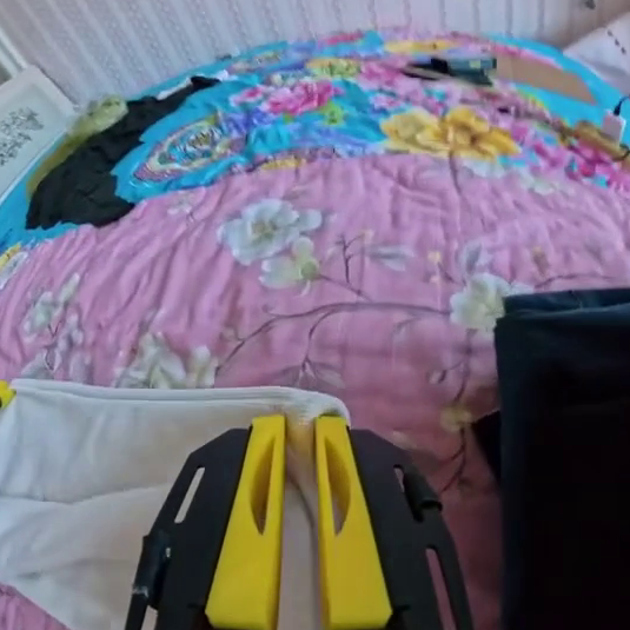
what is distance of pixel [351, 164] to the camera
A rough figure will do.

0.49 metres.

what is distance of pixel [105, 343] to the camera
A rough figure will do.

0.39 metres.

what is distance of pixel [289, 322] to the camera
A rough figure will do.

0.34 metres.

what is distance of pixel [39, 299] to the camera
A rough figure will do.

0.50 metres.

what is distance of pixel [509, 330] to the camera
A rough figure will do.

0.17 metres.

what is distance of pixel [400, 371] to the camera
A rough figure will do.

0.28 metres.

